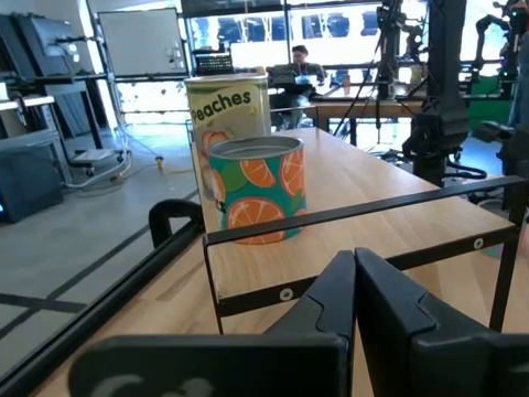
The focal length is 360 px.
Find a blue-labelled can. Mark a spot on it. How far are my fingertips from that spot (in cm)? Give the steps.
Where the fingertips would meet: at (351, 264), depth ≈ 11.0 cm
Blue-labelled can: at (257, 164), depth ≈ 21.4 cm
Forward = object depth - fingertip depth = 21.4 - 11.0 = 10.4 cm
Right of the fingertips ≈ -4.7 cm
Down from the fingertips ≈ -4.1 cm
Total distance = √(forward² + right² + down²) = √(10.4² + (-4.7)² + (-4.1)²) = 12.1 cm
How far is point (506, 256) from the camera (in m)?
0.255
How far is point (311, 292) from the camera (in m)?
0.076
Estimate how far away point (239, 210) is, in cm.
22.5
